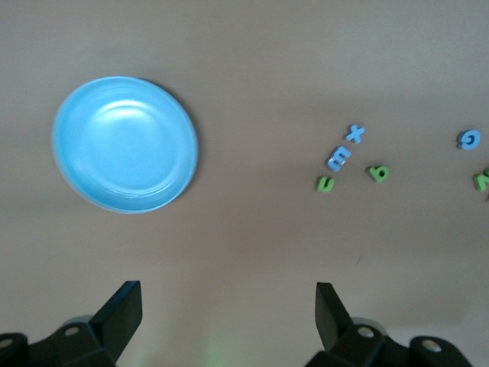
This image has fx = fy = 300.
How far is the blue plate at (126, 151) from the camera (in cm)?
42.1
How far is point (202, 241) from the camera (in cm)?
51.0
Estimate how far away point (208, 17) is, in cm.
40.1
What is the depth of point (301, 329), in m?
0.591
